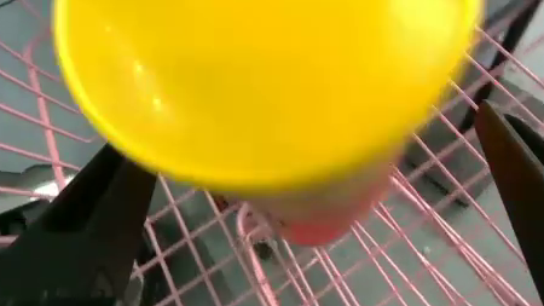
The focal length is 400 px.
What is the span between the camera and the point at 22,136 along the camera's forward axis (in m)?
1.086

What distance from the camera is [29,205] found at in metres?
0.720

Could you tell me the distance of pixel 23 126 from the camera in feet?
3.586

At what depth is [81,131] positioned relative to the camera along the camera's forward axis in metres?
1.036

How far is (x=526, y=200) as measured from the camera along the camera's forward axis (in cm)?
9.4
